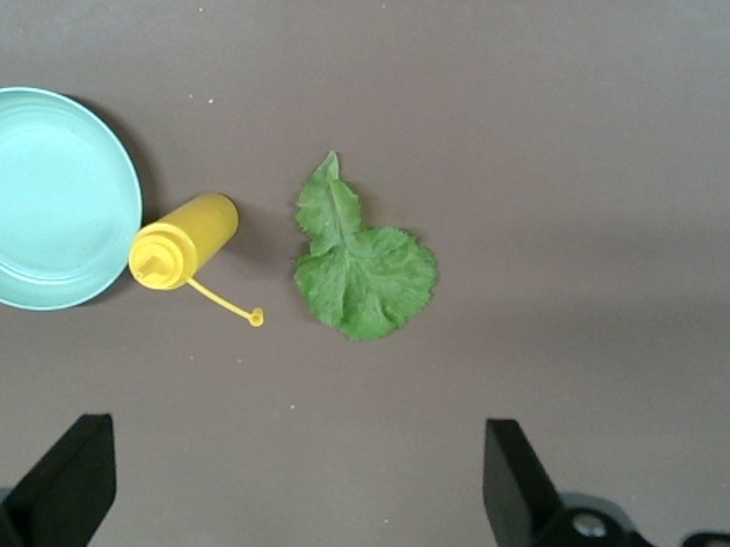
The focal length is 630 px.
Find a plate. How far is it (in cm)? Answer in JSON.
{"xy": [28, 185], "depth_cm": 56.6}
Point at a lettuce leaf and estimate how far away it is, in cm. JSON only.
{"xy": [363, 278], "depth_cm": 56.3}
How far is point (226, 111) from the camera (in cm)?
55.0
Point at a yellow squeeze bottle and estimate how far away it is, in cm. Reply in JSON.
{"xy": [173, 245], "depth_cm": 41.9}
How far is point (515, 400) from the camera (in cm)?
58.9
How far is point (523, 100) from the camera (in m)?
0.536
